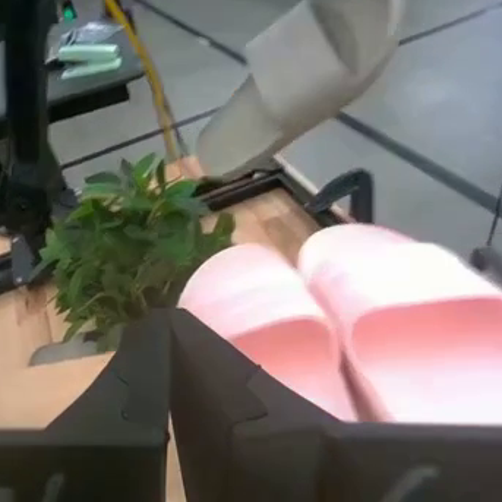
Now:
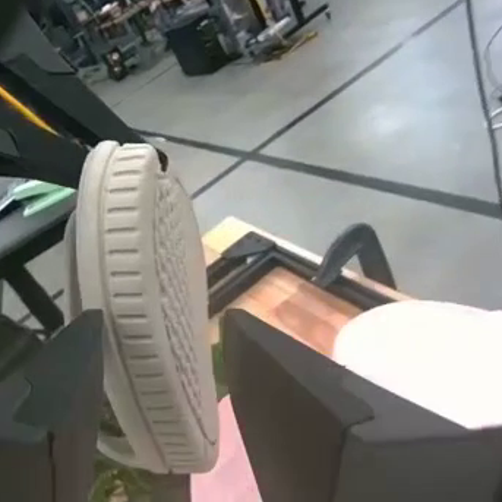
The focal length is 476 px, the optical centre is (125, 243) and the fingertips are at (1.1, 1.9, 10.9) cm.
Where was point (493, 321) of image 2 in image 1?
[416, 249]
